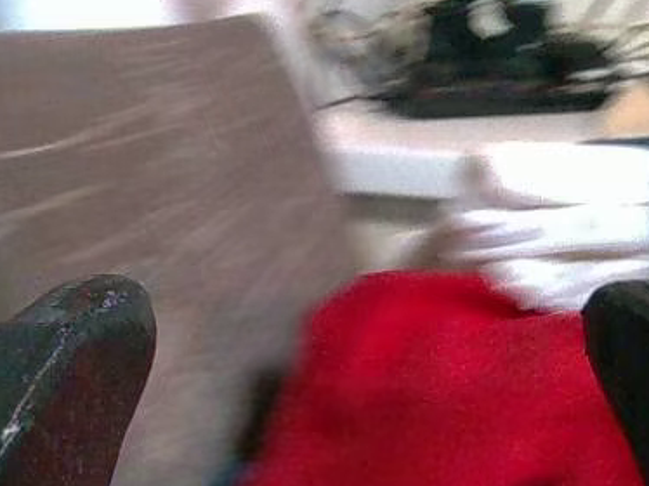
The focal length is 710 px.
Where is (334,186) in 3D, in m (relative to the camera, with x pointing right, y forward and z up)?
(0.007, 0.540, 0.043)

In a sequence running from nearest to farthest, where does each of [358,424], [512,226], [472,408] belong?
[472,408] → [358,424] → [512,226]

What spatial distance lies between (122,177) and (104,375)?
26.0cm

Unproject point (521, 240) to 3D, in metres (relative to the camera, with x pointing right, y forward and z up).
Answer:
(0.082, 0.297, 0.001)

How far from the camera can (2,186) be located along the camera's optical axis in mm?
254

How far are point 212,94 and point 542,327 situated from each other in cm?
25.6

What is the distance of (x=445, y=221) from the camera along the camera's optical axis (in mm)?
317

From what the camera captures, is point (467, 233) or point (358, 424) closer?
point (358, 424)

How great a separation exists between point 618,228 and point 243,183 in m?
0.222

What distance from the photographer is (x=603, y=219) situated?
289 millimetres

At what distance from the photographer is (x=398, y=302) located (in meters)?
0.306

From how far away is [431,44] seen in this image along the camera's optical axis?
0.859 m

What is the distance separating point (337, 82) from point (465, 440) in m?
0.597

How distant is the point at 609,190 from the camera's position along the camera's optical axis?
11.78 inches

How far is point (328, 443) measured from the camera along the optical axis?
26.0 cm

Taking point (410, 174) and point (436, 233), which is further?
point (410, 174)

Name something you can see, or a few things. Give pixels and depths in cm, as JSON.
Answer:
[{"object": "red garment", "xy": [485, 483], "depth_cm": 20.6}]

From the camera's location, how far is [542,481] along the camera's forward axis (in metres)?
0.201
